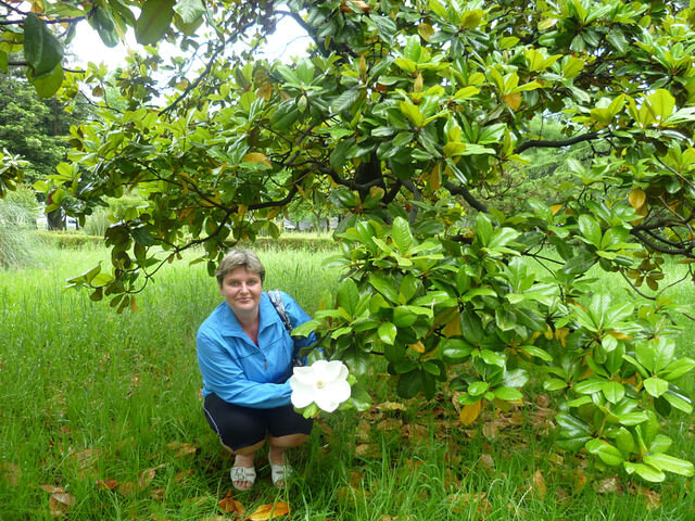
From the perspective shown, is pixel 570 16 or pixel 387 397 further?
pixel 387 397

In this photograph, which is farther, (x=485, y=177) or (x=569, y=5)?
(x=485, y=177)

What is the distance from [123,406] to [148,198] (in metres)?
1.15

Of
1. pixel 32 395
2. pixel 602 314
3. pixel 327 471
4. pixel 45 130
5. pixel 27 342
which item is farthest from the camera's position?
pixel 45 130

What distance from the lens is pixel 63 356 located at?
2848mm

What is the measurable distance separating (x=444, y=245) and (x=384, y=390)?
1.52 meters

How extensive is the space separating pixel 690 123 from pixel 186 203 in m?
2.15

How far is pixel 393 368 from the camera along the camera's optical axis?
149 centimetres

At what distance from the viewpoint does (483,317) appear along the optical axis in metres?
1.31

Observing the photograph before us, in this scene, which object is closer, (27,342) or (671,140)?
(671,140)

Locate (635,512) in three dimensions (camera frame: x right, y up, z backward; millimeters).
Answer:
(1149, -1006, -1706)

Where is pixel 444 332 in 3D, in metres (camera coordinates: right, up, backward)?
(0.32, -0.24, -1.43)

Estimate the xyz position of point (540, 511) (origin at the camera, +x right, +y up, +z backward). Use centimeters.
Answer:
(75, -98, -168)

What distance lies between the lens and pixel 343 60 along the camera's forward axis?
2.27 metres

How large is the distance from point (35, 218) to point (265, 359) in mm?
6987

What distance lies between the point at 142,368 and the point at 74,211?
1.41 metres

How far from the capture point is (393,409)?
2453mm

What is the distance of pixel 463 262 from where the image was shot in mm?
1356

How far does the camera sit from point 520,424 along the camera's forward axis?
247 centimetres

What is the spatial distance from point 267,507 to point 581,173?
5.94 ft

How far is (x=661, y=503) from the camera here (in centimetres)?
176

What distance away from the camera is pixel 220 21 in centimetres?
335

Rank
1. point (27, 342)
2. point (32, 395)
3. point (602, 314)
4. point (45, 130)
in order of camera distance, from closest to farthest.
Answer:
point (602, 314)
point (32, 395)
point (27, 342)
point (45, 130)
